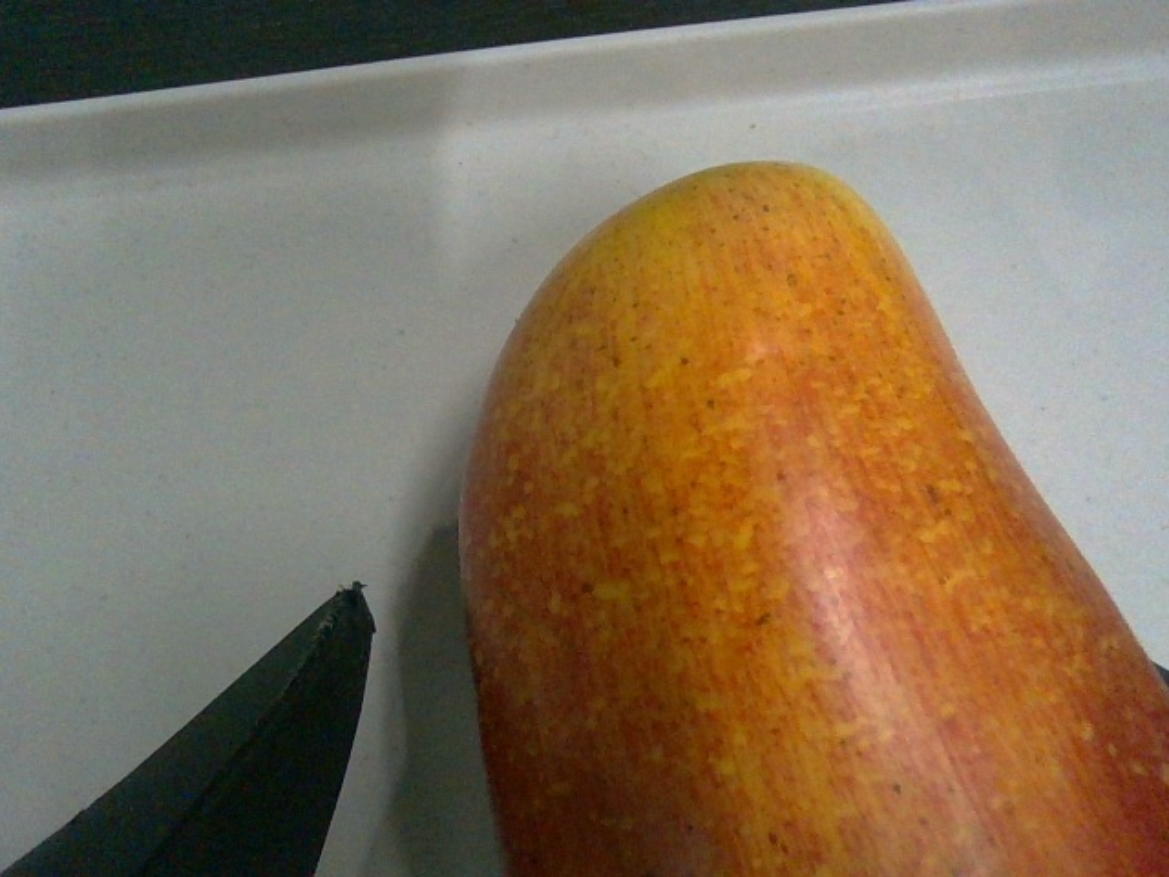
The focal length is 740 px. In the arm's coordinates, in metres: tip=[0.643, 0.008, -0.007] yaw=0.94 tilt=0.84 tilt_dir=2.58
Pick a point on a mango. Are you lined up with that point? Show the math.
Mango: at (768, 550)
Going straight down, the gripper lands at: (666, 619)
Error right in the picture ≈ 0.008 m
Error up in the picture ≈ 0.002 m
Picture right, in the arm's axes = (cos(yaw), sin(yaw)) = (cos(0.94), sin(0.94)) = (0.590, 0.808)
Picture up, in the arm's axes = (-sin(yaw), cos(yaw)) = (-0.808, 0.590)
Move = error right · picture right + error up · picture up = 0.008 · (0.590, 0.808) + 0.002 · (-0.808, 0.590) = (0.003, 0.008) m
Target = tip + move = (0.643, 0.008) + (0.003, 0.008) = (0.646, 0.016) m
Length of the move = √(0.003² + 0.008²) = 0.009 m
Lined up (within 0.02 m)? 0.009 < 0.02, so yes
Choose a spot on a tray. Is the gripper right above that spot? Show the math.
Tray: at (221, 366)
Going straight down, the gripper lands at: (666, 619)
Error right in the picture ≈ -0.072 m
Error up in the picture ≈ 0.044 m
Picture right, in the arm's axes = (cos(yaw), sin(yaw)) = (cos(0.94), sin(0.94)) = (0.590, 0.808)
Picture up, in the arm's axes = (-sin(yaw), cos(yaw)) = (-0.808, 0.590)
Move = error right · picture right + error up · picture up = -0.072 · (0.590, 0.808) + 0.044 · (-0.808, 0.590) = (-0.078, -0.032) m
Target = tip + move = (0.643, 0.008) + (-0.078, -0.032) = (0.565, -0.024) m
Length of the move = √((-0.078)² + (-0.032)²) = 0.084 m
Lined up (within 0.02 m)? 0.084 ≥ 0.02, so no
